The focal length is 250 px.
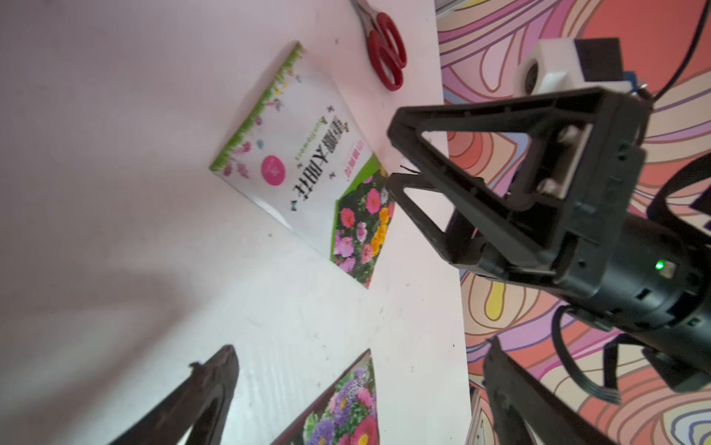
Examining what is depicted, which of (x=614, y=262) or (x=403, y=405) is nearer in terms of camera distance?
(x=614, y=262)

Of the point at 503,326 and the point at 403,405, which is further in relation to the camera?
the point at 503,326

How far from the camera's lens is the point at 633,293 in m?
0.126

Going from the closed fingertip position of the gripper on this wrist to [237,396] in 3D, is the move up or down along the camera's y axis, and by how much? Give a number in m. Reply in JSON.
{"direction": "down", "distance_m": 0.032}

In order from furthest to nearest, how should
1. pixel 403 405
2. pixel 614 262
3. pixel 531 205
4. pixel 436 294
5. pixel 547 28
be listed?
pixel 547 28 > pixel 436 294 > pixel 403 405 > pixel 614 262 > pixel 531 205

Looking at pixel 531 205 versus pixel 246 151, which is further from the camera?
pixel 246 151

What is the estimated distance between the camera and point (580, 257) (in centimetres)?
9.7

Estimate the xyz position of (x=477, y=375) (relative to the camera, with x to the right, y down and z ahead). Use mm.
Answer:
(258, 315, 534)

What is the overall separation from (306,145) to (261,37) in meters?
0.060

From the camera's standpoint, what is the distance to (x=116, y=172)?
0.297 ft

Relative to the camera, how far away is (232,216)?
0.124 meters

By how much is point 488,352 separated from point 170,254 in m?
0.131

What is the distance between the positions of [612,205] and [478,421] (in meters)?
0.602

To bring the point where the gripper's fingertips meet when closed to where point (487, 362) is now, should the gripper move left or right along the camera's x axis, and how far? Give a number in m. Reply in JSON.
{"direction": "right", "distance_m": 0.048}

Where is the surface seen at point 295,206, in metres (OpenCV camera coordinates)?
(-0.038, -0.007, 0.156)

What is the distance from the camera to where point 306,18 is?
168 mm

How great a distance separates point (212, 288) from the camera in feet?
0.380

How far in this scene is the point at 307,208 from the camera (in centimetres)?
16.3

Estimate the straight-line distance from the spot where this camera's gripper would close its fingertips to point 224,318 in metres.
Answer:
0.069

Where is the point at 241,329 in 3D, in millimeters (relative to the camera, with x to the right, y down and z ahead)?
(-58, 53, 126)

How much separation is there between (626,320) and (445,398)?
0.297 metres

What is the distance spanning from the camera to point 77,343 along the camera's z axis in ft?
0.269

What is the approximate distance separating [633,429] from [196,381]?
647mm

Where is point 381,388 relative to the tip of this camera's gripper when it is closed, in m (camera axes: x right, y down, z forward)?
(0.022, 0.093, 0.131)

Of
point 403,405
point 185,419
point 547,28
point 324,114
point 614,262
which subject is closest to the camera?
point 185,419

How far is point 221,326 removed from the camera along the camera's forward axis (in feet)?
0.389

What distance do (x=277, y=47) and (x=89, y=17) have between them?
0.083m
